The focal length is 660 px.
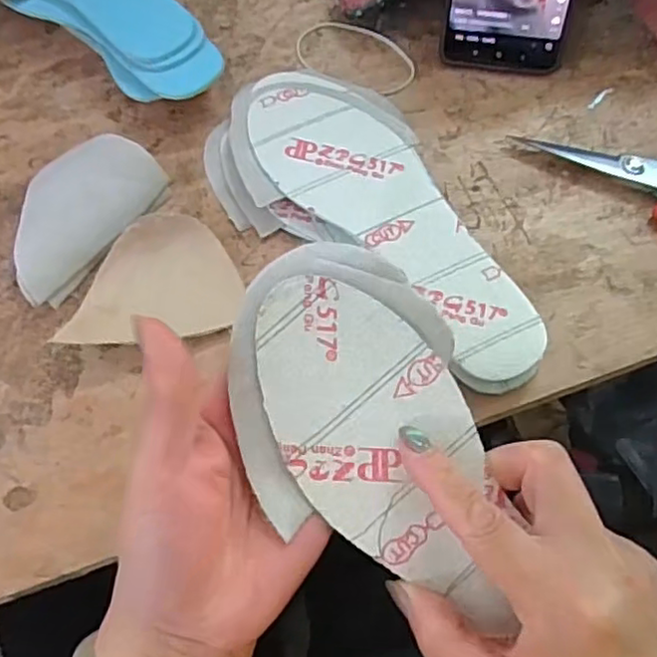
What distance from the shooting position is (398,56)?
1.470 feet

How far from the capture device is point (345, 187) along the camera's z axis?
0.380 m

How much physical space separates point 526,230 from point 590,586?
21.7 cm

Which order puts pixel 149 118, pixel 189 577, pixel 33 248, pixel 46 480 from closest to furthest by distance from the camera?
pixel 189 577, pixel 46 480, pixel 33 248, pixel 149 118

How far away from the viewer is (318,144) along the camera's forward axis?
39.1cm

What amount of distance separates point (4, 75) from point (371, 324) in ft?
1.205

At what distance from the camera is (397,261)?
1.170 ft

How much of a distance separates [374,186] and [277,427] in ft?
0.577

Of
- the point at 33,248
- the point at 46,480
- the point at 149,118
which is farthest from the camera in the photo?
the point at 149,118

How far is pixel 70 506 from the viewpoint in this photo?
0.331 metres

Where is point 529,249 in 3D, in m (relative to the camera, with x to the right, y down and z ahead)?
(0.115, -0.045, 0.377)

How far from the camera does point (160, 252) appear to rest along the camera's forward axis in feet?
1.234

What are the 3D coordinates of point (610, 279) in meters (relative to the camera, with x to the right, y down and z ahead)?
(0.157, -0.027, 0.366)

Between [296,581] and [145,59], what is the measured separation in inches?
13.07

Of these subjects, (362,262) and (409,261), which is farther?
(409,261)

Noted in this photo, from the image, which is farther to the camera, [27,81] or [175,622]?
[27,81]

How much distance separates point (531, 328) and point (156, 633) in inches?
8.71

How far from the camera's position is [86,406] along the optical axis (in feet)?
1.165

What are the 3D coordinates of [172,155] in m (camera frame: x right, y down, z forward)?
(-0.100, -0.111, 0.424)

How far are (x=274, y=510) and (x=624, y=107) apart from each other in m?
0.338

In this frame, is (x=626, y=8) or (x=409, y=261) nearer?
(x=409, y=261)

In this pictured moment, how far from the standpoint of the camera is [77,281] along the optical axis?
38.5cm

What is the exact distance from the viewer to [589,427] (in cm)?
103.3
